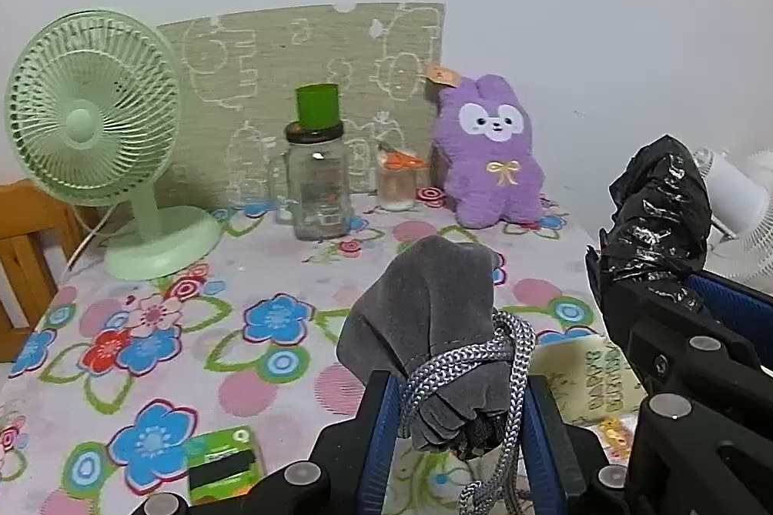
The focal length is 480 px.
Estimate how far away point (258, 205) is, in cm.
65.4
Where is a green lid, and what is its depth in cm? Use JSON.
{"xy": [318, 107], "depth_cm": 50.3}
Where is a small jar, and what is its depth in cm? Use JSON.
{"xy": [399, 179], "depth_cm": 62.9}
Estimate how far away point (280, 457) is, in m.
0.308
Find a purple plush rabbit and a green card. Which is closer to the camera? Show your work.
Purple plush rabbit: at (492, 152), depth ~ 60.0 cm
Green card: at (222, 468), depth ~ 26.8 cm
Compare the depths: 26.8 < 60.0
Closer: green card
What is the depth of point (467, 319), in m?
0.121
